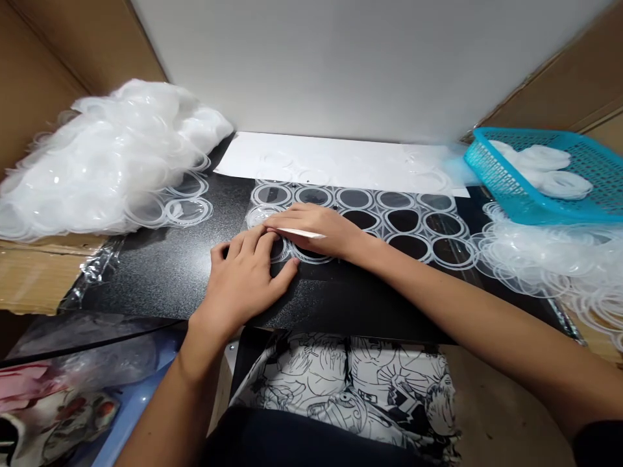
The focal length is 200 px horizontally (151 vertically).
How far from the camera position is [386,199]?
14.98 inches

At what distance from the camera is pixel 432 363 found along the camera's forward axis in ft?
1.086

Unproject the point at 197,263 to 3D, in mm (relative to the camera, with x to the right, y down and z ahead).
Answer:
(-162, 56, 266)

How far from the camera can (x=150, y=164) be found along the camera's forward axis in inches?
10.26

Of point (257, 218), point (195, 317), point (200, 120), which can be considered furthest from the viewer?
point (200, 120)

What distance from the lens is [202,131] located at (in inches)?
13.75

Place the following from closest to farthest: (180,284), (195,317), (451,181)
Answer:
(195,317), (180,284), (451,181)

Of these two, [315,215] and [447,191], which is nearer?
[315,215]

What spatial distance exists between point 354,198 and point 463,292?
8.87 inches

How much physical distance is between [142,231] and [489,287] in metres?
0.517

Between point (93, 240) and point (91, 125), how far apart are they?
21.4 centimetres

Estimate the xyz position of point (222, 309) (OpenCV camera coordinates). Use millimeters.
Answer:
(-92, 104, 201)

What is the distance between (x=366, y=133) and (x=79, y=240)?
0.575 meters

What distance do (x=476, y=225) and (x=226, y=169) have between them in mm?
483

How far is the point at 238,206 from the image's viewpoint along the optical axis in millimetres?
327

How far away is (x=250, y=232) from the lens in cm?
26.3

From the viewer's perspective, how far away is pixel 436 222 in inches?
14.54

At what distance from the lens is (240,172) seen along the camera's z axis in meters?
0.364

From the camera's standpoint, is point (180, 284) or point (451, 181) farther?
point (451, 181)

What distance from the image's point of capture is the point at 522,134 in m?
0.446

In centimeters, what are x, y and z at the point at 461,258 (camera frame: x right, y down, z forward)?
(21.8, 4.7, 33.7)

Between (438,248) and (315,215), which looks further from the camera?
(438,248)

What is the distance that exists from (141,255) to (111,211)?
88 mm
